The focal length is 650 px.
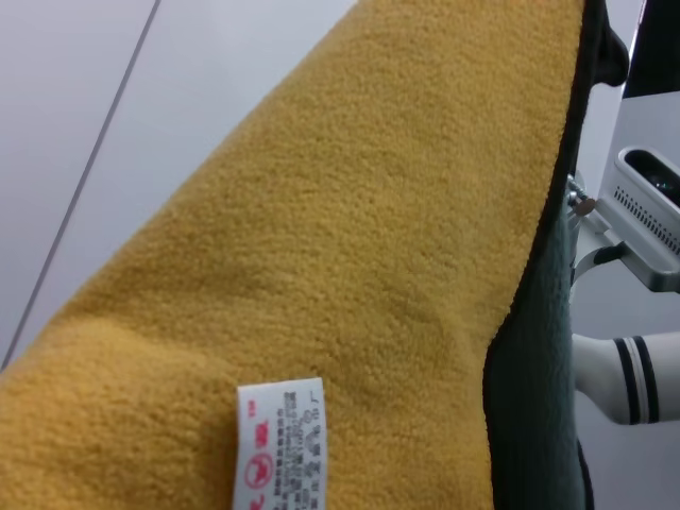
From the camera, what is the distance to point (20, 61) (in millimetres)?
503

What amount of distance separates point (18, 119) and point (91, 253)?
0.138m

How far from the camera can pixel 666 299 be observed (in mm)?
1282

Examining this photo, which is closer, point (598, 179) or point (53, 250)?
point (53, 250)

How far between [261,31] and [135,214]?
27.9 centimetres

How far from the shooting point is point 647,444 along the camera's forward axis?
3.917 feet

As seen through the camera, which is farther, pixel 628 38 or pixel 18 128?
pixel 628 38

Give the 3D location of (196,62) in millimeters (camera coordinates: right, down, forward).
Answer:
(-141, -203, 673)

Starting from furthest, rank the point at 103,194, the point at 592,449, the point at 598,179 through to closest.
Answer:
the point at 592,449 → the point at 598,179 → the point at 103,194

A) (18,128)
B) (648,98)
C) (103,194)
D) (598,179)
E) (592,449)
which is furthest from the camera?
(648,98)

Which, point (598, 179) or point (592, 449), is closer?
point (598, 179)

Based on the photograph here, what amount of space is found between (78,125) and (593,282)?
44.92 inches

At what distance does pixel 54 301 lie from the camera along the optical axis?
0.571 m

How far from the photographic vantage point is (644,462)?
1185 millimetres

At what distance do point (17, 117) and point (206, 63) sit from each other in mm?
232

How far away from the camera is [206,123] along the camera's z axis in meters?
0.706

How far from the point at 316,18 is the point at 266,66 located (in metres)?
0.133

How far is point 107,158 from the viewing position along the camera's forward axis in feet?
1.953

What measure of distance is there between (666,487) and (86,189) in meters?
1.089

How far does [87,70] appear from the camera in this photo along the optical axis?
22.00 inches

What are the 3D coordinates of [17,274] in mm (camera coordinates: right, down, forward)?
(-258, 13, 534)

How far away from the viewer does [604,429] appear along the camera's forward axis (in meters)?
1.247

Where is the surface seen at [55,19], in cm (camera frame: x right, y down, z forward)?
(-22.2, -19.1, 52.3)
